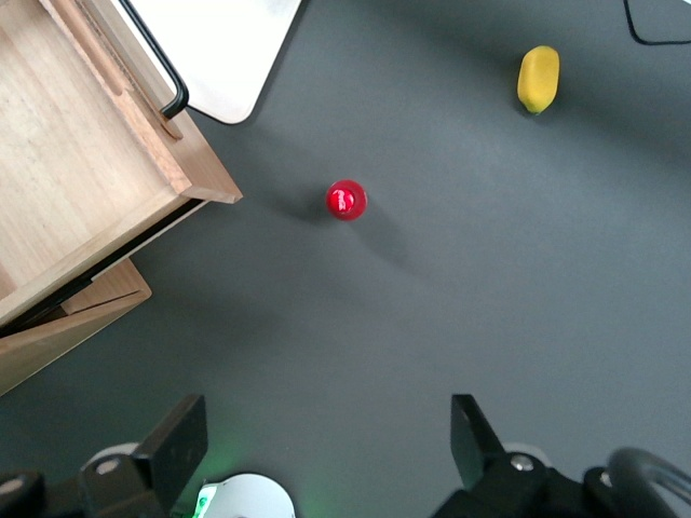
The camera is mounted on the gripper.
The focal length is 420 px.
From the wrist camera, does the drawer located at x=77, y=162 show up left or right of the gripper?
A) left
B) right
A)
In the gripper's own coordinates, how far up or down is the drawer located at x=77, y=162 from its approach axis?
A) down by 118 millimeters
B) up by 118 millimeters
B)
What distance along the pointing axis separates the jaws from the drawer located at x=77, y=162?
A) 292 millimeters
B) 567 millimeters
A)
